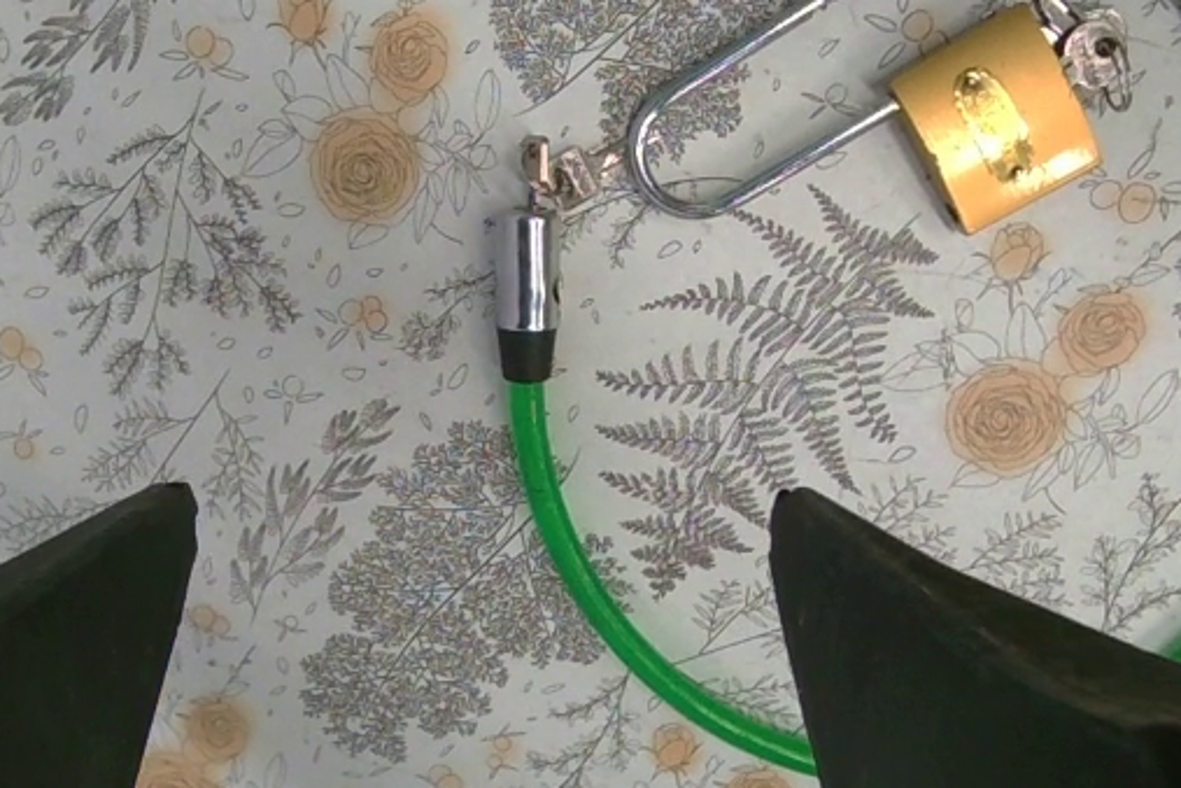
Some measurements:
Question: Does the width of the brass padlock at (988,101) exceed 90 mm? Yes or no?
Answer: no

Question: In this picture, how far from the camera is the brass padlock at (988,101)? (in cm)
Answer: approx. 30.4 cm

